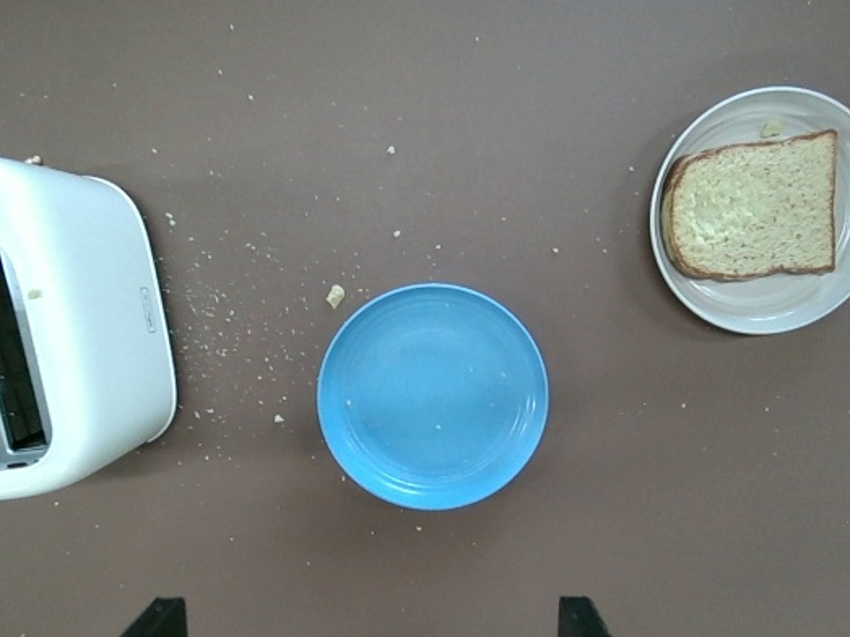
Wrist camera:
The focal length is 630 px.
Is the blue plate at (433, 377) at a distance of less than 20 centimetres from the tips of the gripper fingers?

No

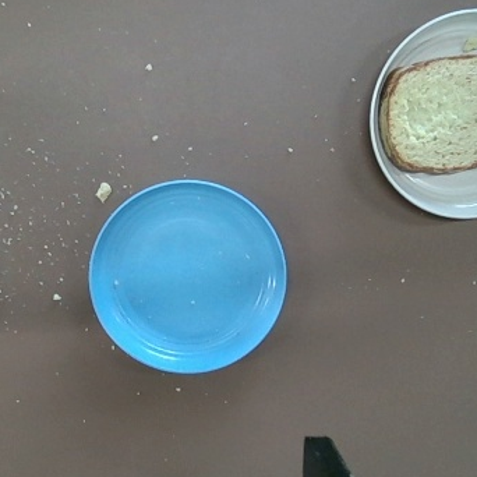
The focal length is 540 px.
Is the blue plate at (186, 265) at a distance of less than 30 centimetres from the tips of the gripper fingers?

No

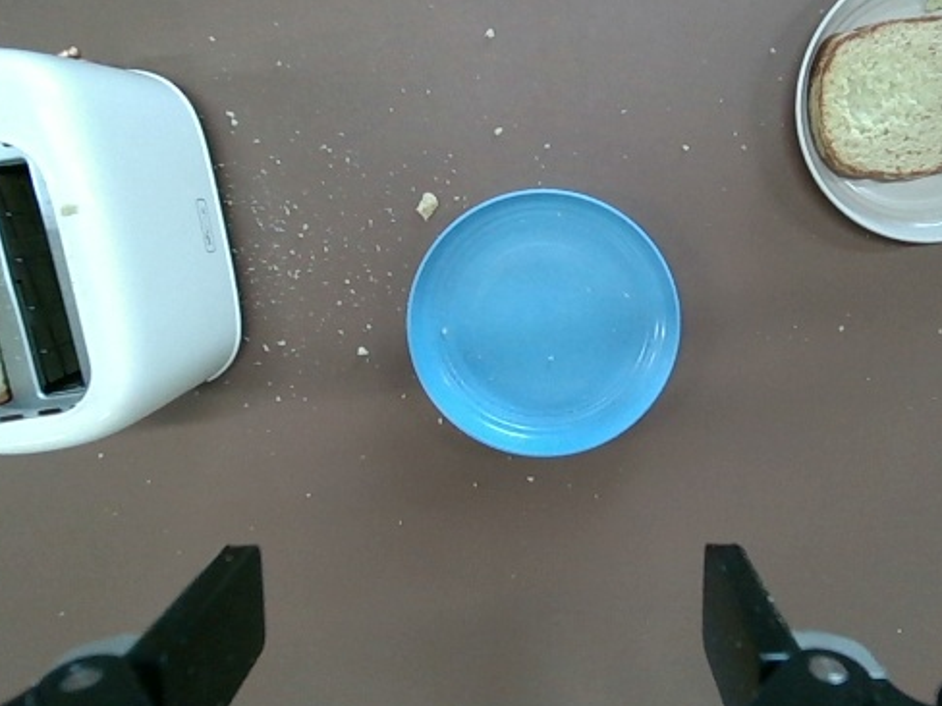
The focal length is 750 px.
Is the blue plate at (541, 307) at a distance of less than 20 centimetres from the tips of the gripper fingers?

No

